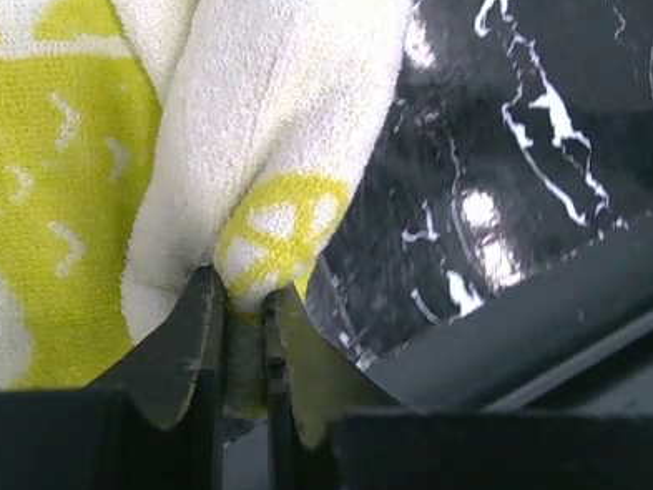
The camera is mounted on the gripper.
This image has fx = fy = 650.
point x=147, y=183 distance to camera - 141 mm
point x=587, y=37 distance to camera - 187 mm
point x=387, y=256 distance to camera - 177 mm
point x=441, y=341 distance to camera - 187 mm
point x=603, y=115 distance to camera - 193 mm
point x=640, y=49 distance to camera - 194 mm
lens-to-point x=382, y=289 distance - 177 mm
